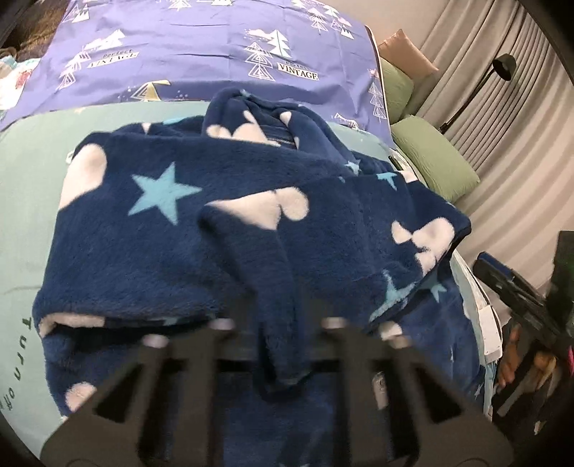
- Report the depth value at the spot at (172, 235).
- 0.116 metres
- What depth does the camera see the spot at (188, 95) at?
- 0.404 metres
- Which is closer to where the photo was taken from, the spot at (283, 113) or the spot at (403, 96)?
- the spot at (283, 113)
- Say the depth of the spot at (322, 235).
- 0.138 metres
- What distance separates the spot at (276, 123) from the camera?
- 0.278 metres
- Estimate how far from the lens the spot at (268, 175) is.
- 0.158 metres
